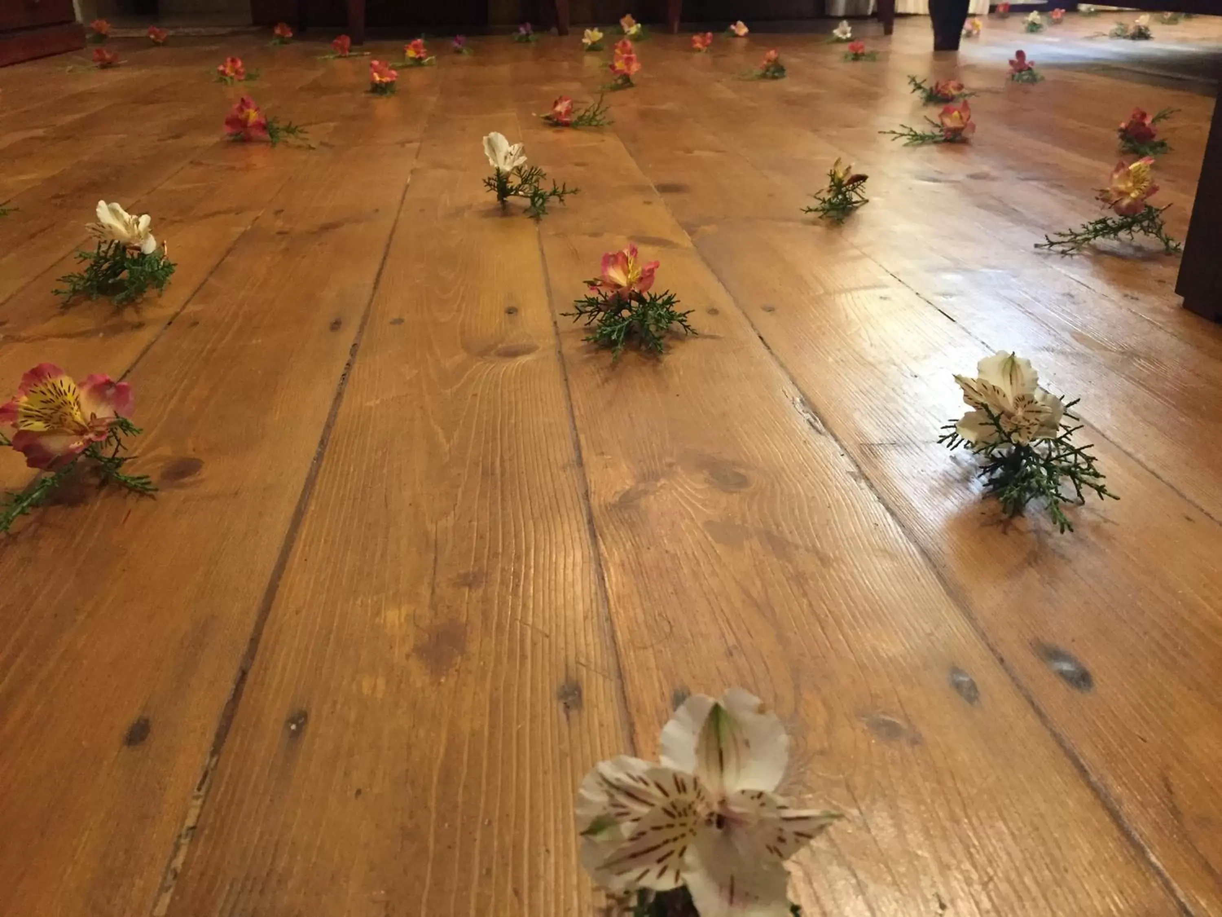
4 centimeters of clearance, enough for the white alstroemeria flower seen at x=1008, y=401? No
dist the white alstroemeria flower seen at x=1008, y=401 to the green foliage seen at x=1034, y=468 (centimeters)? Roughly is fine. My estimate is 4 centimeters.
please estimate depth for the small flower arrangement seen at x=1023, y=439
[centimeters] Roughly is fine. 73 centimeters from the camera.
